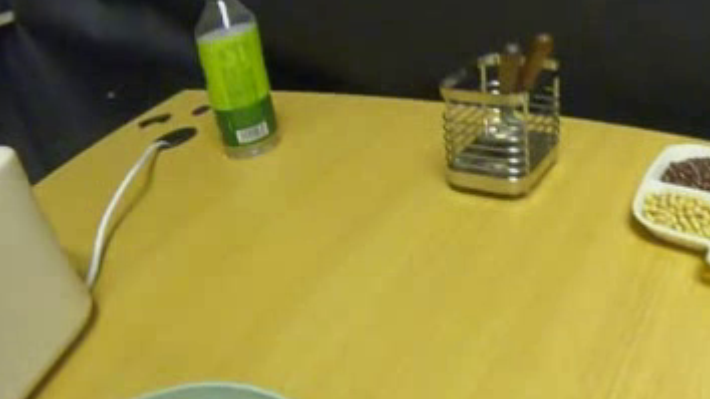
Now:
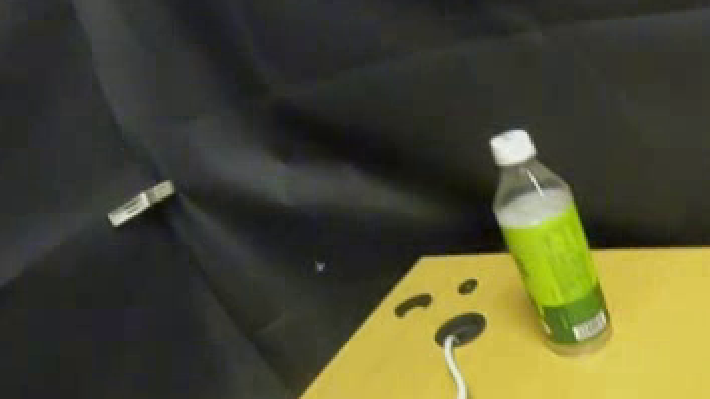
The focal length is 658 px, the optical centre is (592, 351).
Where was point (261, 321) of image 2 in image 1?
[49, 132]
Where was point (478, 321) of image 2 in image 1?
[190, 133]
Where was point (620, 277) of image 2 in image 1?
[306, 107]
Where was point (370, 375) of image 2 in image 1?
[92, 164]
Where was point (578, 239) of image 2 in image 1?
[253, 59]
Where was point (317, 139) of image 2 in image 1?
out of view
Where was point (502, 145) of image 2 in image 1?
out of view
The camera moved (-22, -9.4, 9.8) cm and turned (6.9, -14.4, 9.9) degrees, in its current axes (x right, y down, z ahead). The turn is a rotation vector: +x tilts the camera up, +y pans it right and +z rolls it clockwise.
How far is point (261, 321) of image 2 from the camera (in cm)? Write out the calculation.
Same point in image 1: (49, 132)
Lens distortion: too large to triangulate
Estimated depth ≈ 92.9 cm
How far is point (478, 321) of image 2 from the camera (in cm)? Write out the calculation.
Same point in image 1: (190, 133)
Lens distortion: too large to triangulate
Estimated depth ≈ 67.0 cm
